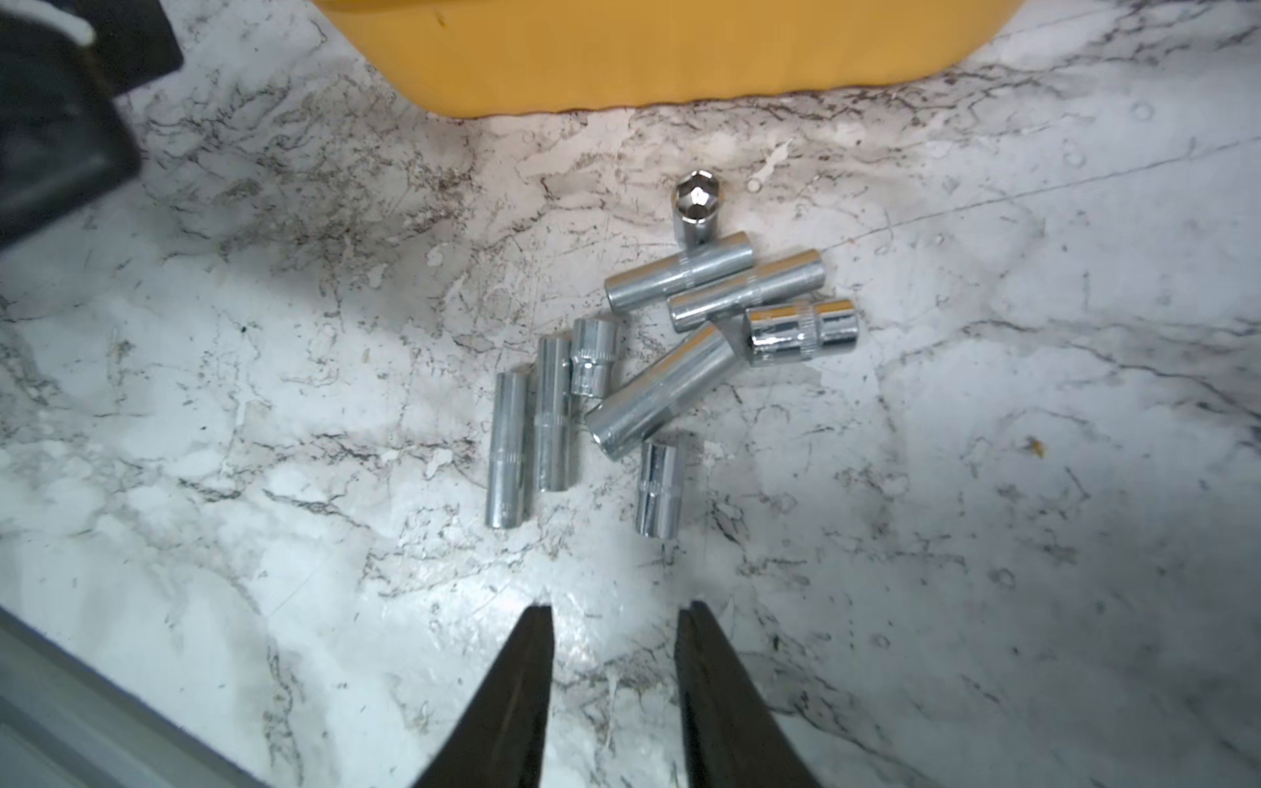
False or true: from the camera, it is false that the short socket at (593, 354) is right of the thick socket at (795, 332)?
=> true
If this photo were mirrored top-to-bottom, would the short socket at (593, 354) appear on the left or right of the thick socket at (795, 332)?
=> left
